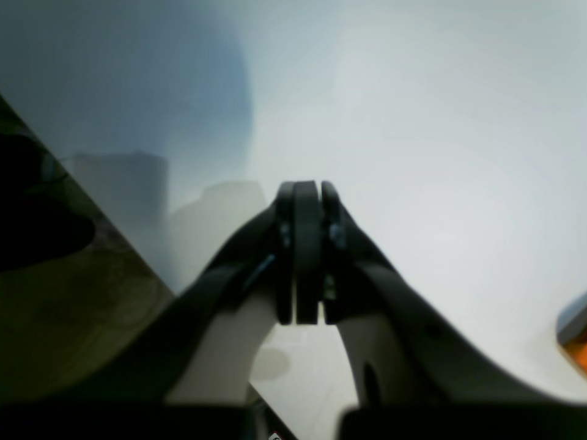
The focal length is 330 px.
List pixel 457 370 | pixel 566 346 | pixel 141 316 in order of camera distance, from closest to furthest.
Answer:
pixel 457 370
pixel 566 346
pixel 141 316

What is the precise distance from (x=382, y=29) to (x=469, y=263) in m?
0.13

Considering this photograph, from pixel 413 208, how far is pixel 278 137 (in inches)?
3.21

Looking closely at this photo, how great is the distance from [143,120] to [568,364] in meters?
0.26

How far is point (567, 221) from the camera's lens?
0.17 metres

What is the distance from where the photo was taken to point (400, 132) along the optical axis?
175mm

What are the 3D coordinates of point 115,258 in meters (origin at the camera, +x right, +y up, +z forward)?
(-0.471, -0.101, 0.891)

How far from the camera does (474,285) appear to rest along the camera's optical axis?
6.67 inches

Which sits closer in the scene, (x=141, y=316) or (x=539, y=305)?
(x=539, y=305)

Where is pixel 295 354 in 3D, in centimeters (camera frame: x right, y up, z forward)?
(0.1, -7.3, 17.9)

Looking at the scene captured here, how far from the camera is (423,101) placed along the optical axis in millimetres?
174

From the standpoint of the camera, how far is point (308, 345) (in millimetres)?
178

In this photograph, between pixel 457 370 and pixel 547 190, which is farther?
pixel 547 190

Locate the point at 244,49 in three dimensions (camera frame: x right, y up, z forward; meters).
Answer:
(-0.026, 0.094, 0.184)

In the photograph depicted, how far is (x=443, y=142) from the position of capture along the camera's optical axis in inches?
6.78

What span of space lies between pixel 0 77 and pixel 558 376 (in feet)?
1.14

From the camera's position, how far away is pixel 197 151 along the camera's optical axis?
0.18m

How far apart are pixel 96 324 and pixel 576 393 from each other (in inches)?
40.10

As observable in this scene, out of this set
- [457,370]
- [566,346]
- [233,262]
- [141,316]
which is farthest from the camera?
[141,316]

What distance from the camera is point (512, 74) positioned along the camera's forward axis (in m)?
0.17

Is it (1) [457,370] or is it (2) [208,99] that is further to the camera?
(2) [208,99]

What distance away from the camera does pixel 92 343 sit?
35.58 inches

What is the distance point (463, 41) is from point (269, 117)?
0.362 ft
